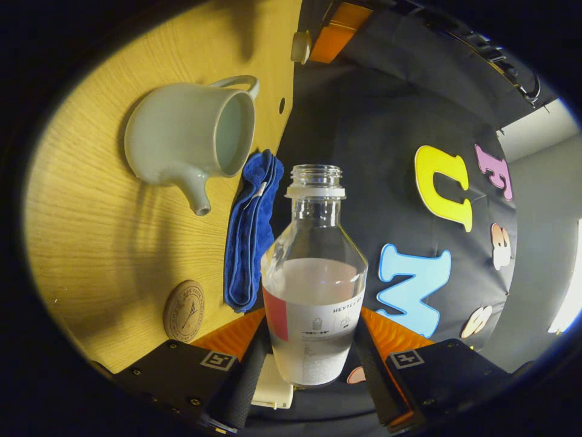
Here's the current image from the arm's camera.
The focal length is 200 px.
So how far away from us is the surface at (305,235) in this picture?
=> 9.6 cm.
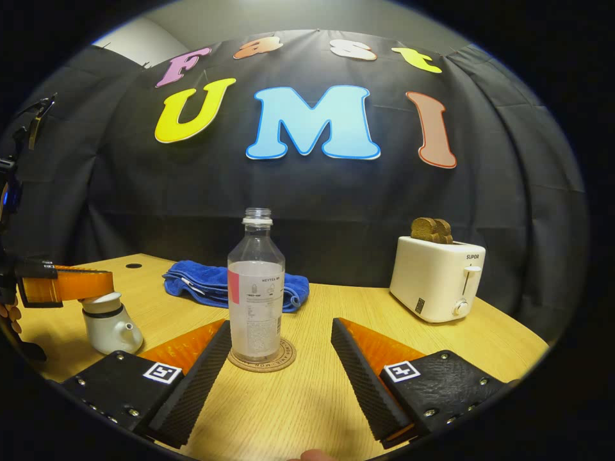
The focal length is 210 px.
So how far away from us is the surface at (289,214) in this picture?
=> 47.9 cm.
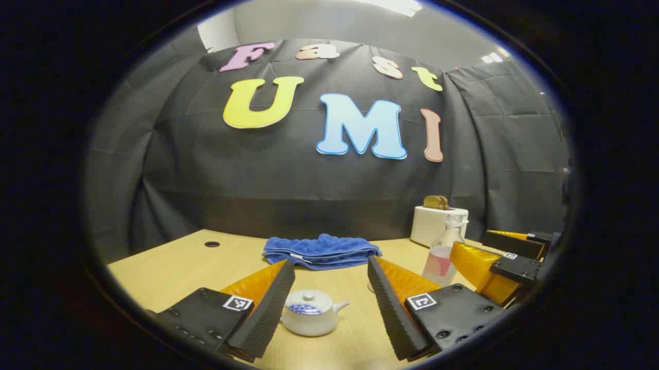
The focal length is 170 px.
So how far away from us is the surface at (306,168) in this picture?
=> 60.5 cm.
